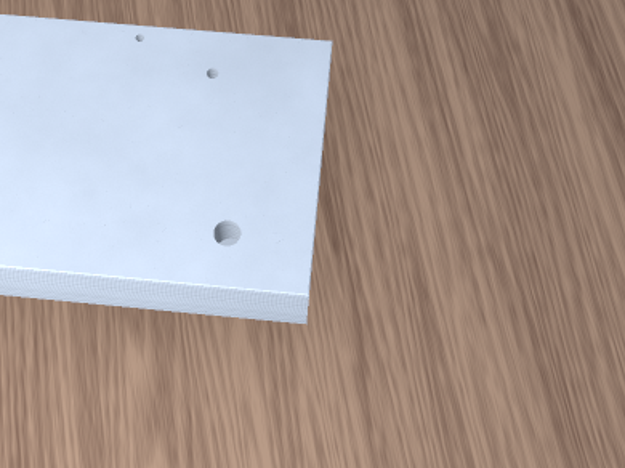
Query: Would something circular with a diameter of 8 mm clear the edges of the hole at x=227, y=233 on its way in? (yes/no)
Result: yes
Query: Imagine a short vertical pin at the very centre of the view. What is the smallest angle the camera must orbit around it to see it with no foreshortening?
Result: 68 deg
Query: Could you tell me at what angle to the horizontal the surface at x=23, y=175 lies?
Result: 0 deg
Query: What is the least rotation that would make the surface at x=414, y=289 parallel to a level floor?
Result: 0 deg
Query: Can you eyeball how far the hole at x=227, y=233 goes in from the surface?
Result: 23 mm
